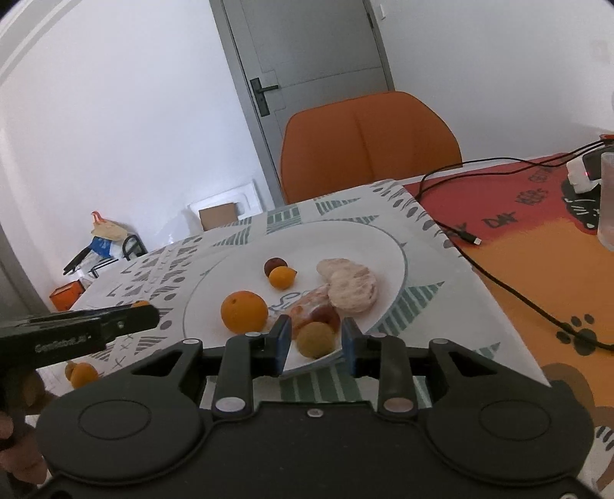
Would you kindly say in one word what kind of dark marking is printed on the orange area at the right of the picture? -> Pawprints
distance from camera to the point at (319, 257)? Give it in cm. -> 31.0 centimetres.
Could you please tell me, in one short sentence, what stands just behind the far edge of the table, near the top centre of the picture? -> It is a chair with an orange-brown back.
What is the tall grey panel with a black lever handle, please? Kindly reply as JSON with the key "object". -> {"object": "door"}
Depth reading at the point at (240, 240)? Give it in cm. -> 43.8 centimetres.
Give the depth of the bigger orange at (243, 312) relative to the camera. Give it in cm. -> 23.6 centimetres.
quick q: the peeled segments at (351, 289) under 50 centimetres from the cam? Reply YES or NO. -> YES.
